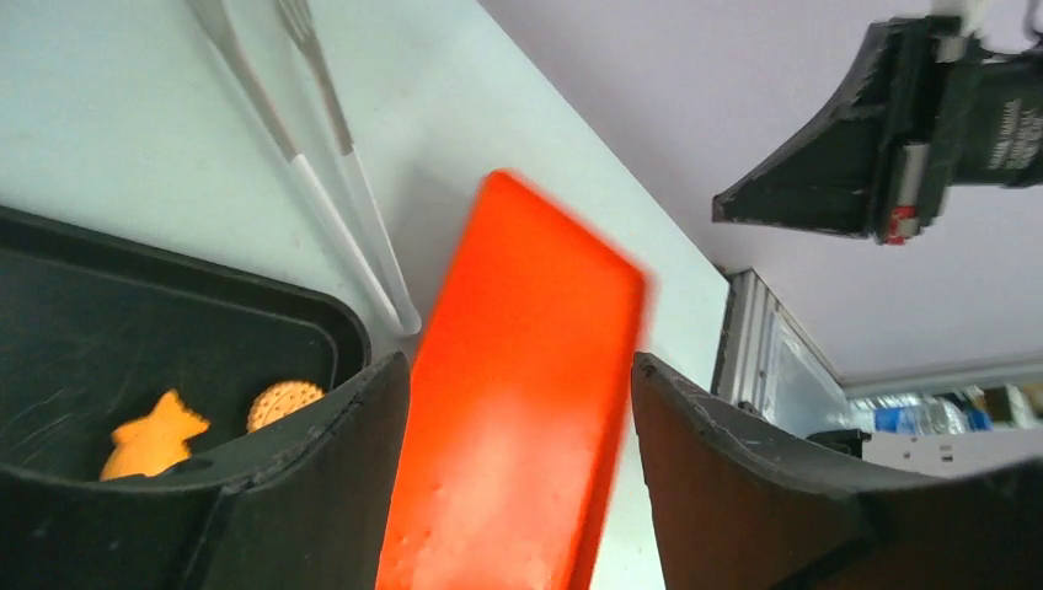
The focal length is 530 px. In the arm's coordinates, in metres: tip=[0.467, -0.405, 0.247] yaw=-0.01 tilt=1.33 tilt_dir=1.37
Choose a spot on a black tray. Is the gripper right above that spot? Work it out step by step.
Black tray: at (132, 320)
Going straight down, the gripper lands at: (284, 438)
Offset right in the image ≈ -0.091 m
Offset up in the image ≈ 0.056 m
Image right, in the arm's axes = (cos(yaw), sin(yaw)) = (cos(-0.01), sin(-0.01)) = (1.000, -0.010)
Image up, in the arm's axes = (-sin(yaw), cos(yaw)) = (0.010, 1.000)
Move = offset right · image right + offset up · image up = -0.091 · (1.000, -0.010) + 0.056 · (0.010, 1.000) = (-0.090, 0.057) m
New position = tip + move = (0.467, -0.405) + (-0.090, 0.057) = (0.377, -0.348) m
Distance to move = √((-0.090)² + 0.057²) = 0.107 m
Lined up (within 0.02 m)? 0.107 ≥ 0.02, so no
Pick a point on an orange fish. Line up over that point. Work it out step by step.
Orange fish: at (150, 439)
Going straight down, the gripper lands at: (284, 438)
Offset right in the image ≈ -0.069 m
Offset up in the image ≈ -0.007 m
Image right, in the arm's axes = (cos(yaw), sin(yaw)) = (cos(-0.01), sin(-0.01)) = (1.000, -0.010)
Image up, in the arm's axes = (-sin(yaw), cos(yaw)) = (0.010, 1.000)
Move = offset right · image right + offset up · image up = -0.069 · (1.000, -0.010) + (-0.007) · (0.010, 1.000) = (-0.069, -0.006) m
New position = tip + move = (0.467, -0.405) + (-0.069, -0.006) = (0.398, -0.411) m
Distance to move = √((-0.069)² + (-0.006)²) = 0.069 m
Lined up already (within 0.02 m)? 0.069 ≥ 0.02, so no
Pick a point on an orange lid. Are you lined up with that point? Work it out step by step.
Orange lid: at (530, 341)
Going straight down, the gripper lands at: (284, 438)
Offset right in the image ≈ 0.164 m
Offset up in the image ≈ 0.085 m
Image right, in the arm's axes = (cos(yaw), sin(yaw)) = (cos(-0.01), sin(-0.01)) = (1.000, -0.010)
Image up, in the arm's axes = (-sin(yaw), cos(yaw)) = (0.010, 1.000)
Move = offset right · image right + offset up · image up = 0.164 · (1.000, -0.010) + 0.085 · (0.010, 1.000) = (0.165, 0.083) m
New position = tip + move = (0.467, -0.405) + (0.165, 0.083) = (0.632, -0.322) m
Distance to move = √(0.165² + 0.083²) = 0.185 m
Lined up (within 0.02 m)? 0.185 ≥ 0.02, so no
